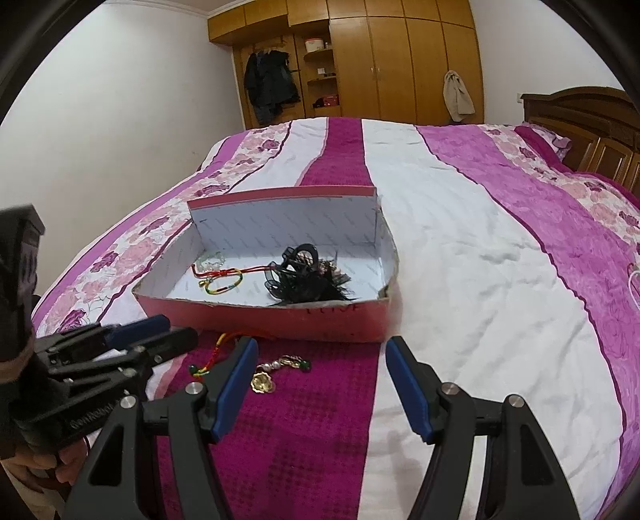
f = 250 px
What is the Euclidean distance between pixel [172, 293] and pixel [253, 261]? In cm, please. 11.8 centimetres
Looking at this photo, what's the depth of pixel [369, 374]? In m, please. 0.174 metres
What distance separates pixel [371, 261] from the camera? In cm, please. 28.8 centimetres
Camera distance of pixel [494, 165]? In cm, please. 67.6 centimetres
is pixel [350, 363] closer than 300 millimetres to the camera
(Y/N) Y
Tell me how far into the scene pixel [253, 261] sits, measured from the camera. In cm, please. 31.3 centimetres
